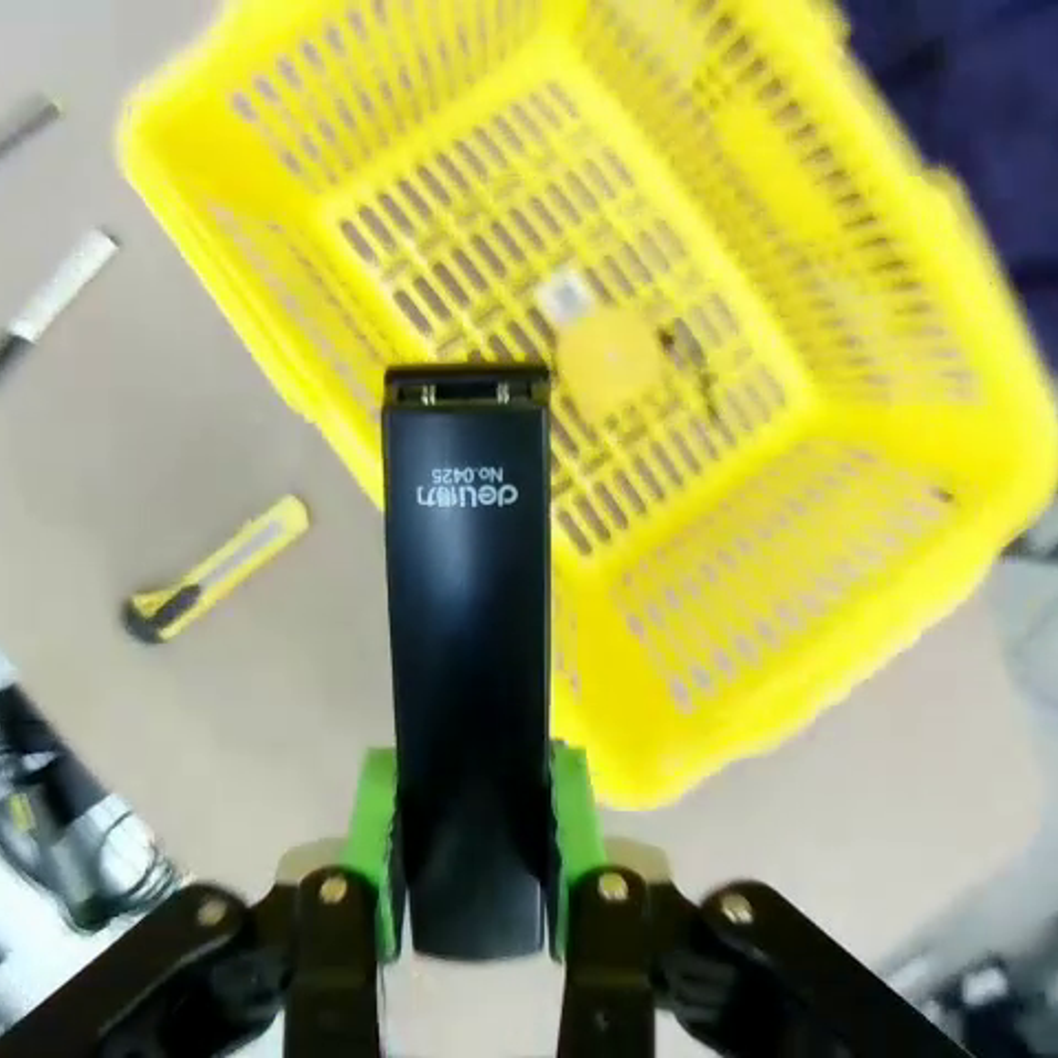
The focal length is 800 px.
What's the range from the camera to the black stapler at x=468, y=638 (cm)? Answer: Looks like 12.0 cm.
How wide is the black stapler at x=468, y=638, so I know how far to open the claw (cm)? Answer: About 2.4 cm.
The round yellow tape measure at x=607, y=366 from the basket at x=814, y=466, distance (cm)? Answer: That's roughly 13.0 cm.
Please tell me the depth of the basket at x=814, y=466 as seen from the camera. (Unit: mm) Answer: Roughly 417 mm from the viewpoint.
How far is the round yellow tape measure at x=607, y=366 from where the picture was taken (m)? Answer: 0.438 m.
